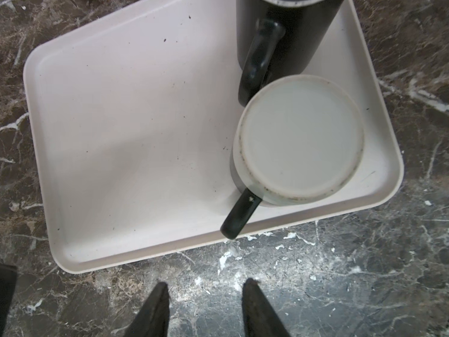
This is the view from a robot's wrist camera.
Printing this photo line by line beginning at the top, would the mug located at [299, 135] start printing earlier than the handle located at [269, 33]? no
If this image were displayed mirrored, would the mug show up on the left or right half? left
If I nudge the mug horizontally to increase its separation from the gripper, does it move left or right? right
